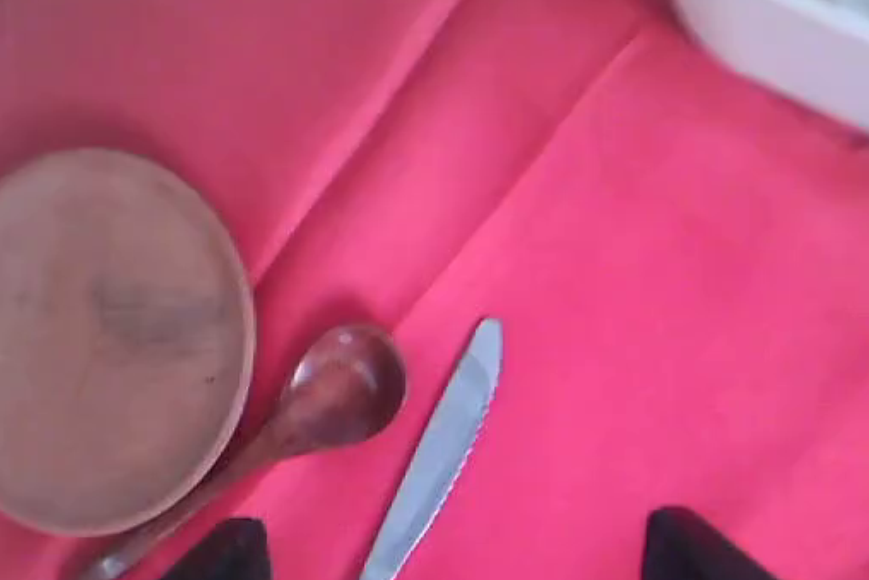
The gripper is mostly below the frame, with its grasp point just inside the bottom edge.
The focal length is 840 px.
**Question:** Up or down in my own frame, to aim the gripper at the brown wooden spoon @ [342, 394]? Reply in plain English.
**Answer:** In the tool frame, pointing straight at the brown wooden spoon @ [342, 394] requires the gripper to move down.

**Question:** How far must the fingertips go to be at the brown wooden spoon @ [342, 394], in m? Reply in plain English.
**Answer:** The separation between the fingertips and the brown wooden spoon @ [342, 394] measures 0.182 m.

